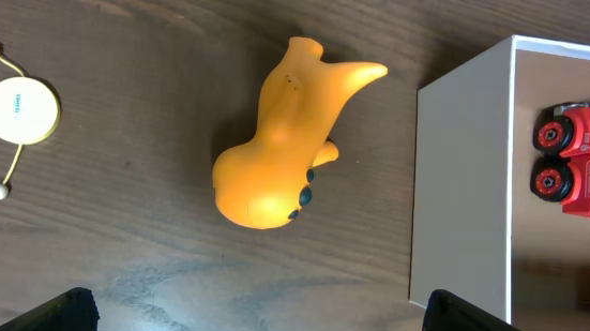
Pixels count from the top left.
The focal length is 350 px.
1. If I want to set a napkin beside the red-and-blue toy vehicle on the side away from the orange toy, which side of the red-and-blue toy vehicle is that in the image, right or left?
right
2. From the camera's view, which of left or right makes the statement 'the red-and-blue toy vehicle lies to the ___ of the orange toy' true?
right
